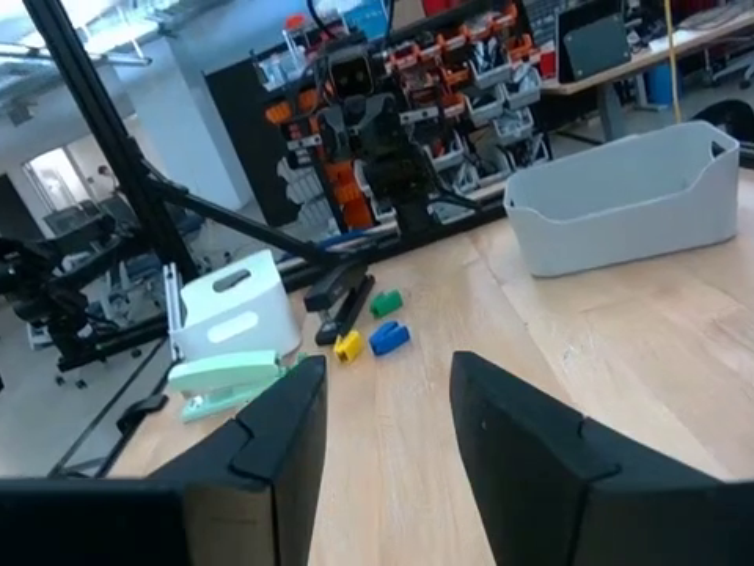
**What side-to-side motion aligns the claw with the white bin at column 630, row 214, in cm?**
I'd say 24.9 centimetres right.

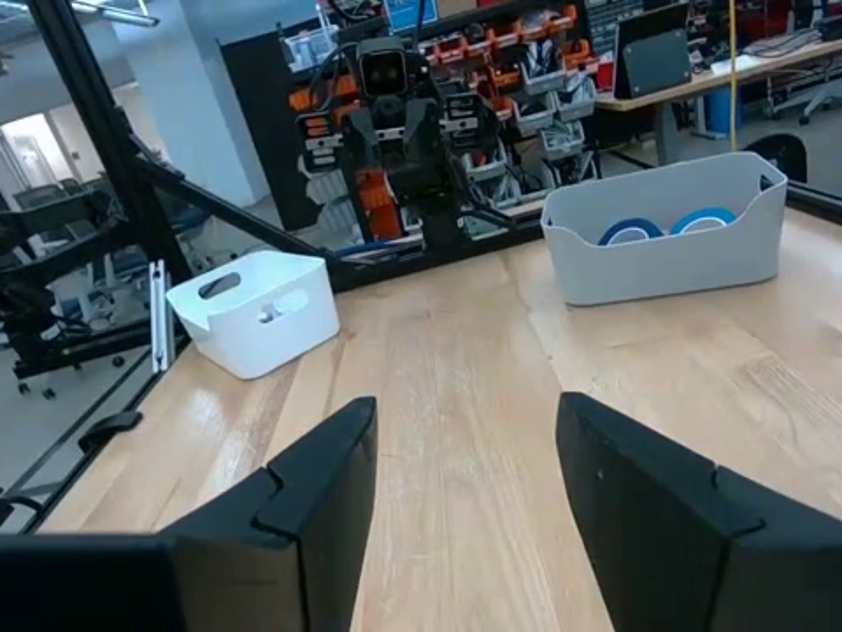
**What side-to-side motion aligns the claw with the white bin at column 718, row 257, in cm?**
I'd say 24.0 centimetres right.

